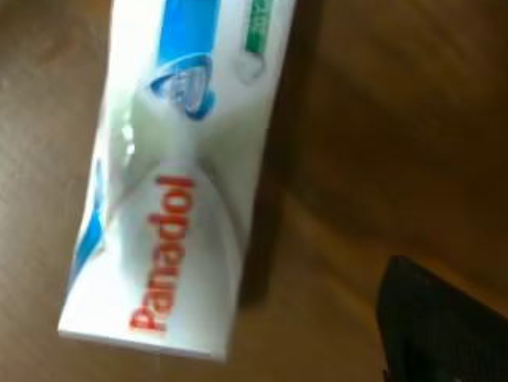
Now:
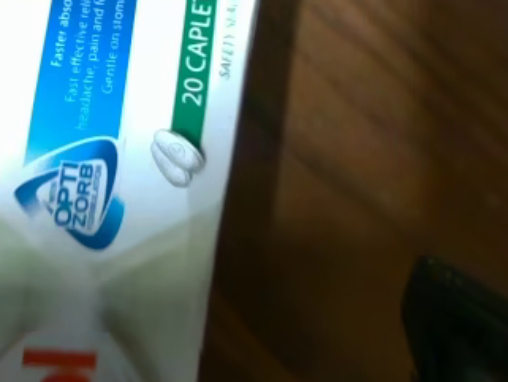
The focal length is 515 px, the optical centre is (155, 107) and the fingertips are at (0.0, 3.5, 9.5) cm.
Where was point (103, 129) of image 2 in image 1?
[203, 48]
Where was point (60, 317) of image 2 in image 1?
[175, 158]
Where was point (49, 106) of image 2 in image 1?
[170, 33]
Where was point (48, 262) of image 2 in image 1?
[169, 126]
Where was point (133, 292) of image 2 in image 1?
[218, 146]
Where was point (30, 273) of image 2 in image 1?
[159, 131]
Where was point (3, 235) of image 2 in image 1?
[143, 109]
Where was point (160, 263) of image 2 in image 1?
[234, 130]
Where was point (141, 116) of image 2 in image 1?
[226, 40]
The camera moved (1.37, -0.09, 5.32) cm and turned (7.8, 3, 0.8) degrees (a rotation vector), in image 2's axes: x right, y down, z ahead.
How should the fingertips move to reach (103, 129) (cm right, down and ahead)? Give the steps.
In image 1: (203, 48)
Lens distortion: small
Without the rotation = (203, 48) rotated by (-7.8, -3, -0.8) degrees = (175, 118)
Shift in x = 175 - 103 = 72 px
Pixels from centre = 175 - 155 = 20 px
Depth = (focal length × move right - pixels from centre × move ahead) / shift = (515 × 1.37 - 20 × 5.32) / 72 = (705.55 - 106.4) / 72 = 599.15 / 72 = 8.3 cm
Right of the camera = (x - centre x) × depth / focal length = (103 - 155) × 8.3 / 515 = -0.8 cm
Down from the camera = (y - centre y) × depth / focal length = (129 - 107) × 8.3 / 515 = 0.4 cm
From the fingertips = (right, down, depth) - fingertips = (-0.8, 0.4, 8.3) - (0.0, 3.5, 9.5) = (-0.8, -3.1, -1.2) cm
Between the fingers? no
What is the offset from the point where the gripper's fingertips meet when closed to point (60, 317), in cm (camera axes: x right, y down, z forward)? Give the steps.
In image 1: (175, 158)
Lens distortion: small
Without the rotation = (175, 158) rotated by (-7.8, -3, -0.8) degrees = (149, 230)
Shift in x = 149 - 60 = 89 px
Pixels from centre = 149 - 155 = -6 px
Depth = (focal length × move right - pixels from centre × move ahead) / shift = (515 × 1.37 - (-6) × 5.32) / 89 = (705.55 - (-31.92)) / 89 = 737.47 / 89 = 8.3 cm
Right of the camera = (x - centre x) × depth / focal length = (60 - 155) × 8.3 / 515 = -1.5 cm
Down from the camera = (y - centre y) × depth / focal length = (317 - 107) × 8.3 / 515 = 3.4 cm
From the fingertips = (right, down, depth) - fingertips = (-1.5, 3.4, 8.3) - (0.0, 3.5, 9.5) = (-1.5, -0.1, -1.2) cm
Between the fingers? yes
